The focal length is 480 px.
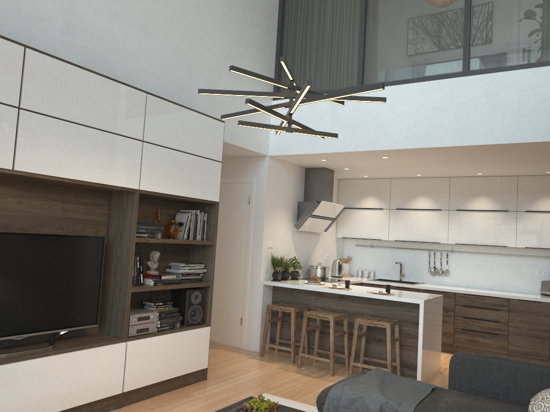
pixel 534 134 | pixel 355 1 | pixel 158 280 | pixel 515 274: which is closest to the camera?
pixel 158 280

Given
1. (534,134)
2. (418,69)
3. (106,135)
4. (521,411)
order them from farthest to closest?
(418,69), (534,134), (106,135), (521,411)

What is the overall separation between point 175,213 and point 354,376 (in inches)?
87.9

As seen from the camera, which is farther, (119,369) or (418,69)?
(418,69)

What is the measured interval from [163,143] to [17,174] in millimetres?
1257

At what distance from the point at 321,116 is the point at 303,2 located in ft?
5.00

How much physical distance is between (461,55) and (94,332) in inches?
170

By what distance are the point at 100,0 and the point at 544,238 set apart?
18.7 feet

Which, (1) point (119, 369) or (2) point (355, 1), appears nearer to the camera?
(1) point (119, 369)

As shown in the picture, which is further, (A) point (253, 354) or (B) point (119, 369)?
(A) point (253, 354)

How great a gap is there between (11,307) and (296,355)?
134 inches

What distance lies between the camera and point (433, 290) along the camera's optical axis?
646 centimetres

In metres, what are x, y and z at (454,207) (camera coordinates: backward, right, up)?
(-6.69, 2.52, -0.02)

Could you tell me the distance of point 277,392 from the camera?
427 centimetres

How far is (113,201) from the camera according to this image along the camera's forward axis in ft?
12.8

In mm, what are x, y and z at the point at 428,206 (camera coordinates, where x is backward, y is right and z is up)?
(-6882, 2216, -12)

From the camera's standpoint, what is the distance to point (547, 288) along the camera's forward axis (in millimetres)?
6114

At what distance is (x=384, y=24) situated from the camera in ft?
17.4

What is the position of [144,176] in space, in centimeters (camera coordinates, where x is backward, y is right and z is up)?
(-380, -104, 24)

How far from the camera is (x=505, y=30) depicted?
4631 mm

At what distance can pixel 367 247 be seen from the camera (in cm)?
765

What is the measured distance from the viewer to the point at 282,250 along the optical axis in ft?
20.5

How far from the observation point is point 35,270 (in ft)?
10.7
